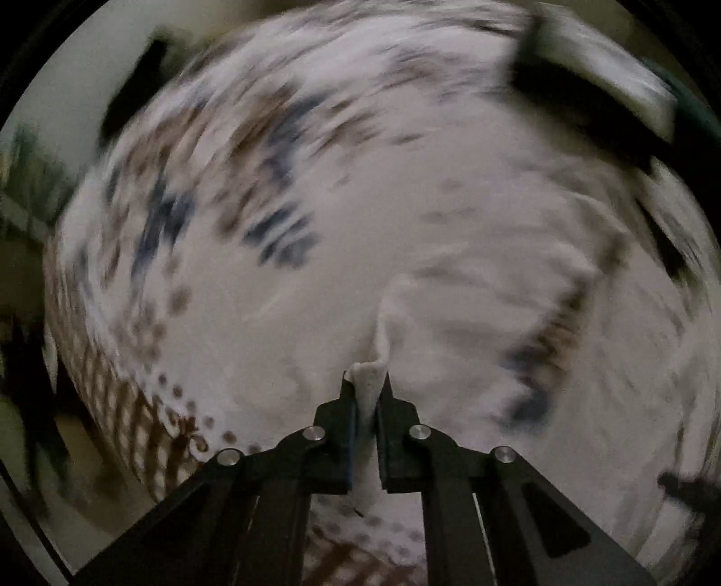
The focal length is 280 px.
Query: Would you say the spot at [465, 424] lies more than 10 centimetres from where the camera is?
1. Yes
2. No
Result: 1. Yes
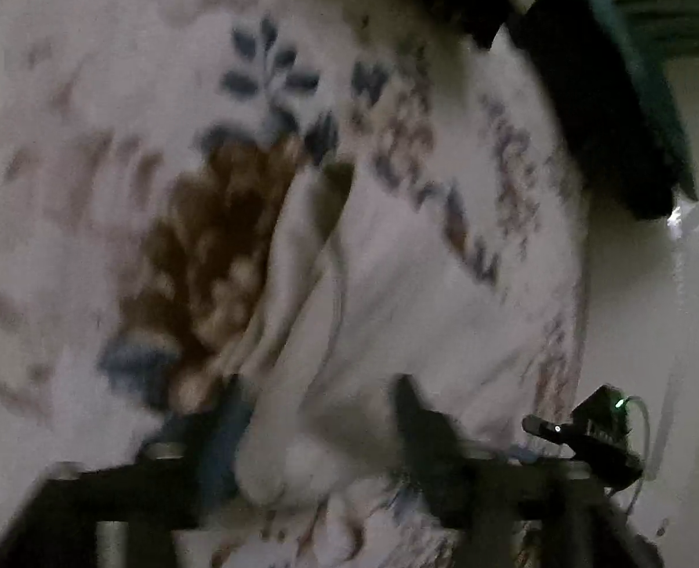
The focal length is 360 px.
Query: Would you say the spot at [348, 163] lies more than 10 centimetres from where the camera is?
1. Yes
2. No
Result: 1. Yes
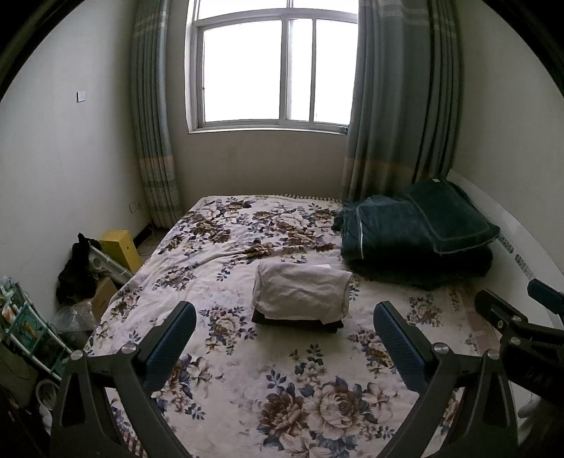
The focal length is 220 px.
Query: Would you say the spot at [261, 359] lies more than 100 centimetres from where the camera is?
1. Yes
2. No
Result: 2. No
